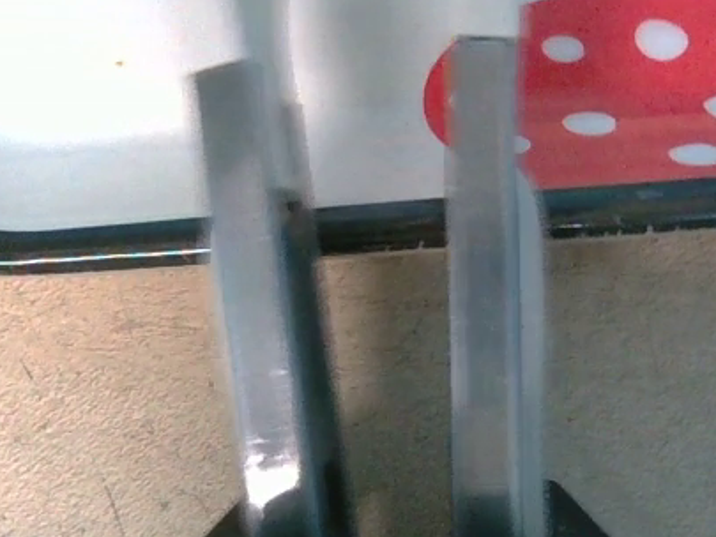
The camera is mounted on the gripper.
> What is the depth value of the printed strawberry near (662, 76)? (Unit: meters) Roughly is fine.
~0.10 m
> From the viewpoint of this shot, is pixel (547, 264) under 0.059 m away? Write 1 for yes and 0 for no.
0
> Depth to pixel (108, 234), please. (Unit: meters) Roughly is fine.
~0.09 m
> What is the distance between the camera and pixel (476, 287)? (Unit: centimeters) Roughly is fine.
~7 cm
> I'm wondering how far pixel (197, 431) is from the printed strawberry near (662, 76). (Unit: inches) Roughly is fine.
~3 in
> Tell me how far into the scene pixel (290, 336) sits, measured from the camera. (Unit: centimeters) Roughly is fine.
~7 cm
